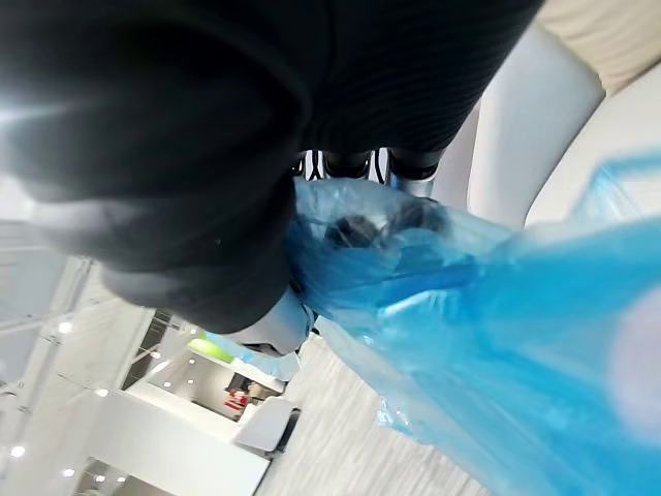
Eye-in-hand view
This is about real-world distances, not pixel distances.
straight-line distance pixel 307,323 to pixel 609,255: 11.3 centimeters.
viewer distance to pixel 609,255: 11.3 centimeters.
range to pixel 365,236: 10.0 centimeters.
